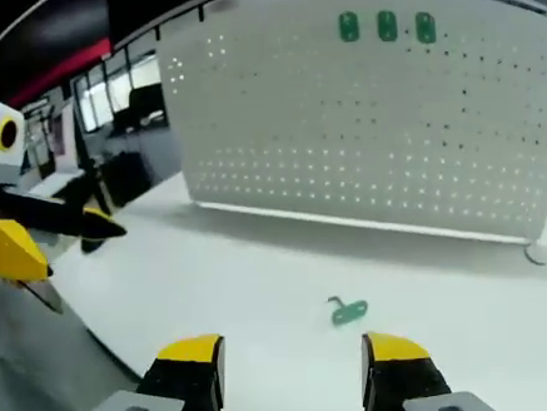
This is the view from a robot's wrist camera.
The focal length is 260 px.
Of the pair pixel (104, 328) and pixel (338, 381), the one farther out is pixel (104, 328).
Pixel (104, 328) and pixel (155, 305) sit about 0.092 m from each other.
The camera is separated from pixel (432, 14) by 0.227 m.
